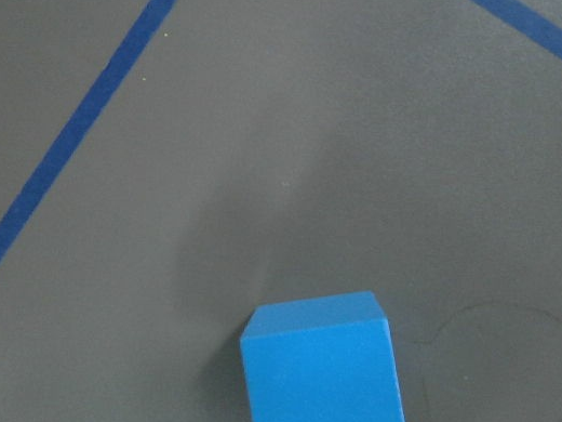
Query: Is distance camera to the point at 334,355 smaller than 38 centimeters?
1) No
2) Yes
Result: 2)
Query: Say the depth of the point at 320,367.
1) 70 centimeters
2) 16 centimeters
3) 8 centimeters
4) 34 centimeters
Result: 2)
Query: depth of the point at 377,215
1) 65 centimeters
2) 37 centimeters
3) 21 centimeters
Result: 3)
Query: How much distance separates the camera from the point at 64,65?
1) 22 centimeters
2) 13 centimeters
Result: 1)
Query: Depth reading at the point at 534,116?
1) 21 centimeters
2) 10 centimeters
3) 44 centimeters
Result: 1)
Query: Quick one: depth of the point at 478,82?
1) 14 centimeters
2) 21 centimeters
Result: 2)
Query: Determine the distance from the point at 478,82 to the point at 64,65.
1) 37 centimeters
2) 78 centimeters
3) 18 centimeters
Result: 3)
